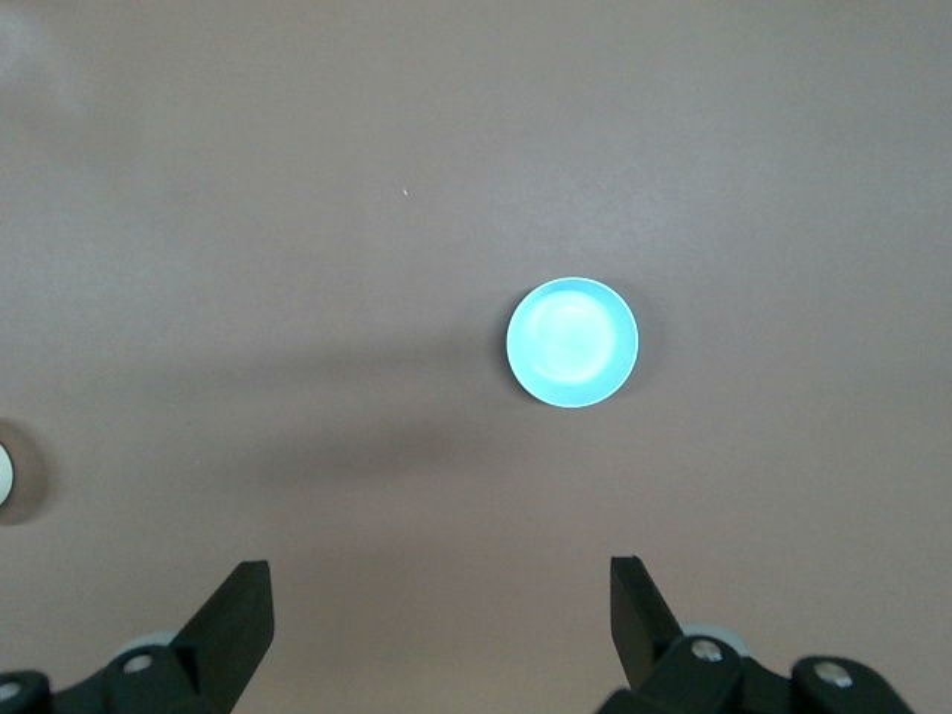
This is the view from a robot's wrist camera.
Along the tool axis, the light blue bowl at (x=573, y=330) sits beyond the tool tip by 39.6 centimetres.
The gripper is lined up with the light blue bowl once it moves 10.4 centimetres right and 4.1 centimetres up.
